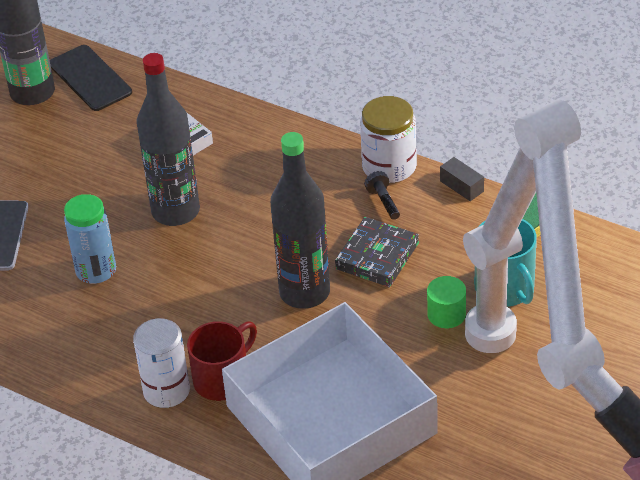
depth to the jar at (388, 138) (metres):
2.8
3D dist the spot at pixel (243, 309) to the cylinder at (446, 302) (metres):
0.3
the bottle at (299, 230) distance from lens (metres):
2.6
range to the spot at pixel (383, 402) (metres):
2.6
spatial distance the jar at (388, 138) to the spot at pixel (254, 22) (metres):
1.7
